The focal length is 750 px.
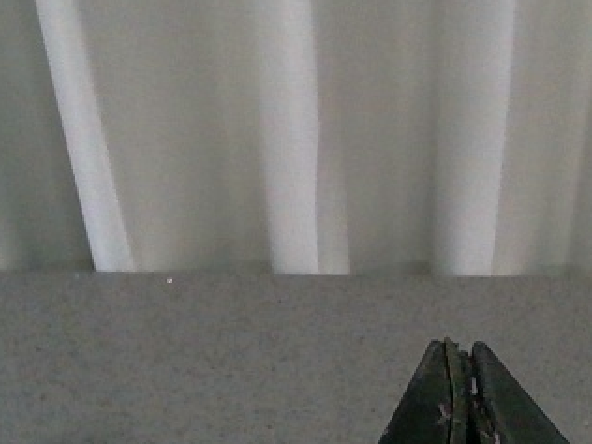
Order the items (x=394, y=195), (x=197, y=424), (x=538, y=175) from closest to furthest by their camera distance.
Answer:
(x=197, y=424) → (x=538, y=175) → (x=394, y=195)

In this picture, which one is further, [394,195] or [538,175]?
[394,195]

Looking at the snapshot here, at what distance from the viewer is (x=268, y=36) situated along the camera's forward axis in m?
0.536

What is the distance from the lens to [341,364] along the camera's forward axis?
531mm

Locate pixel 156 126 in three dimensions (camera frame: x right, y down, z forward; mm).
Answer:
(-108, -75, 595)

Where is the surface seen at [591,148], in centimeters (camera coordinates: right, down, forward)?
(23.7, -5.9, 57.7)

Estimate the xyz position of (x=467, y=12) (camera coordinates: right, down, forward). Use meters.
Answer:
(0.120, -0.148, 0.510)

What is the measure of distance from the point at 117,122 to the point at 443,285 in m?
0.285

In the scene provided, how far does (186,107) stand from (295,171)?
0.101 m

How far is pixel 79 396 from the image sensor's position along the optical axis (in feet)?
1.723

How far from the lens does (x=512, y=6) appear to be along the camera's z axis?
1.596ft

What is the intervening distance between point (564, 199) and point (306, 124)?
229mm

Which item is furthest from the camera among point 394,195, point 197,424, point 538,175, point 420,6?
point 394,195

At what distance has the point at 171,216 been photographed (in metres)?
0.643

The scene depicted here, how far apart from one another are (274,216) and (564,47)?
267 mm

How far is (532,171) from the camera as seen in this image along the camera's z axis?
22.51 inches

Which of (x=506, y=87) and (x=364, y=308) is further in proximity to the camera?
(x=364, y=308)

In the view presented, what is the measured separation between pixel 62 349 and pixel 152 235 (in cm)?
12.1

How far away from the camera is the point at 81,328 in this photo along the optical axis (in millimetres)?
588

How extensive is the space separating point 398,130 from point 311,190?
0.274ft

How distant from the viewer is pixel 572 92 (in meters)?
0.552

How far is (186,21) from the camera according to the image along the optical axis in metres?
0.567

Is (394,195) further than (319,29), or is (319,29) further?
(394,195)
